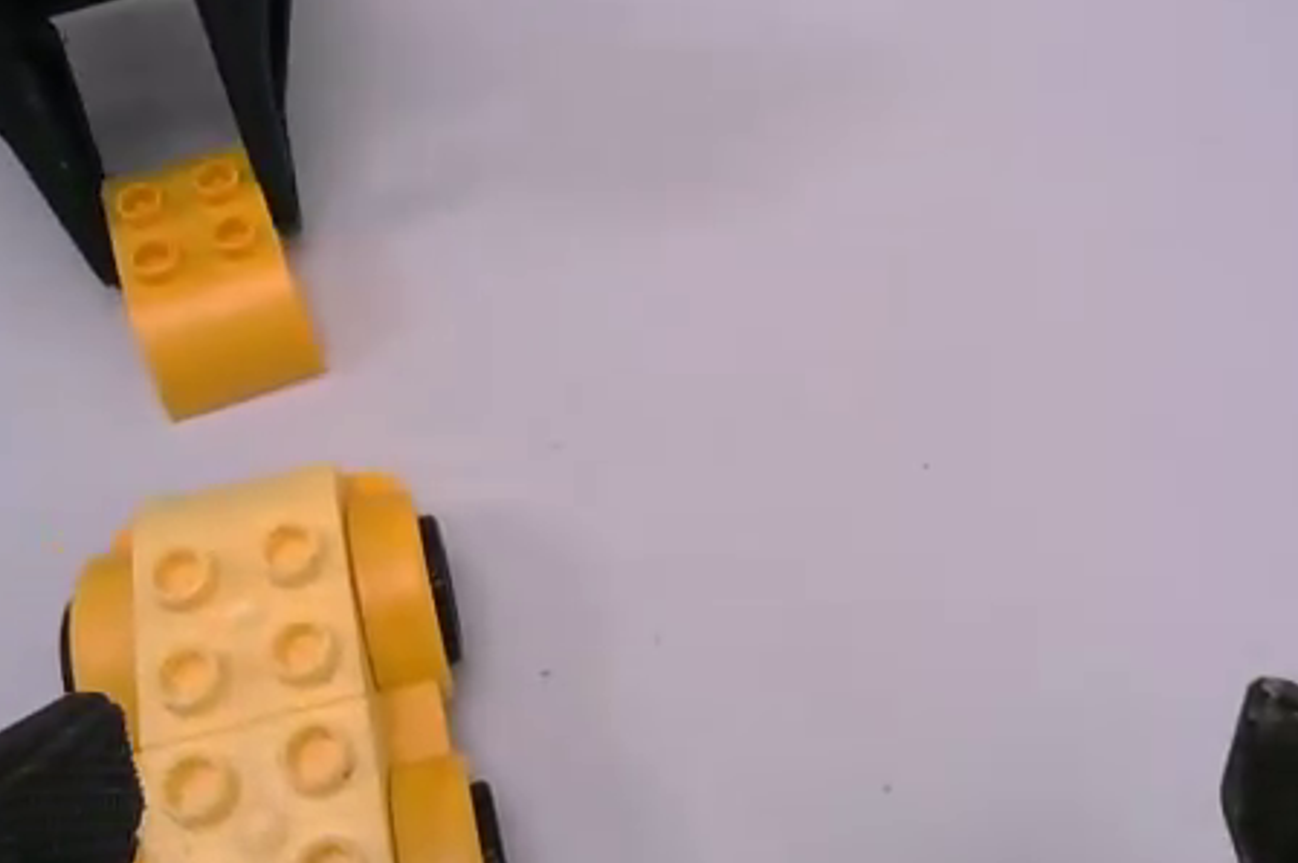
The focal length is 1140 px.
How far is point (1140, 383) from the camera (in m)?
0.257
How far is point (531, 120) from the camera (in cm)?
29.1
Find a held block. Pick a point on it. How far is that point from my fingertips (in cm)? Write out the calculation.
Where the fingertips would meet: pixel (678, 751), depth ≈ 9.5 cm
Held block: pixel (210, 288), depth ≈ 22.8 cm
Ahead = object depth - fingertip depth = 22.8 - 9.5 = 13.3 cm
Right of the fingertips ≈ -9.3 cm
Down from the fingertips ≈ -4.4 cm
Total distance = √(ahead² + right² + down²) = √(13.3² + (-9.3)² + (-4.4)²) = 16.8 cm
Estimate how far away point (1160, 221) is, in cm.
28.6
